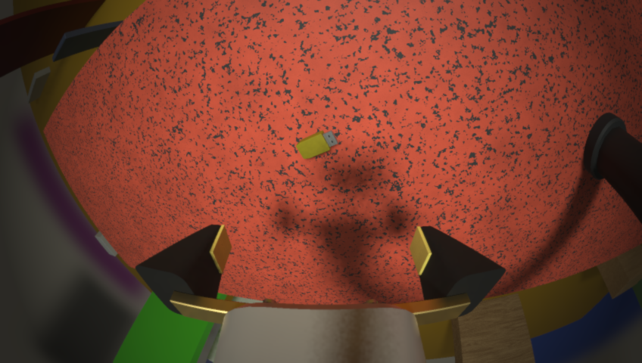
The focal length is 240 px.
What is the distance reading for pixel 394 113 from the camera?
0.653 ft

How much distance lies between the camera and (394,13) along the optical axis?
14.9 cm

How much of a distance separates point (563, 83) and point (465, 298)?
245 millimetres

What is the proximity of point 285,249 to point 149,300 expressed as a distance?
134.9 centimetres

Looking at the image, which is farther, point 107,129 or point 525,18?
point 107,129

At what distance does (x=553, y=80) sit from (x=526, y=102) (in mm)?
44

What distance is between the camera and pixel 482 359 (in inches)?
48.95

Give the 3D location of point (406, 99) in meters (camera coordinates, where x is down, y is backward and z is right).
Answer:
(-0.072, -0.190, 0.076)

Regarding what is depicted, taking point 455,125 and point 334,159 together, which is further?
point 334,159

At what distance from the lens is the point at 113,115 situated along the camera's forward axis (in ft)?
0.837

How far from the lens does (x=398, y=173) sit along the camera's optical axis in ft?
0.766

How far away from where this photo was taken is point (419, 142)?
210mm

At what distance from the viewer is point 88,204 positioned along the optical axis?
1.499ft

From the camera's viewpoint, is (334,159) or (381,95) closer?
(381,95)

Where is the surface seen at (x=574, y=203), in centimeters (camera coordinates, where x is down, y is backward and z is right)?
(3.3, -19.8, 37.1)

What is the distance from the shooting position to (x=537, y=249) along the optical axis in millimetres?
257

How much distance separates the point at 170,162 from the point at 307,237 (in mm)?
221

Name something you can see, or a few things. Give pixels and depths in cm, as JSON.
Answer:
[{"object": "plug", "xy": [316, 144], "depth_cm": 22.1}]
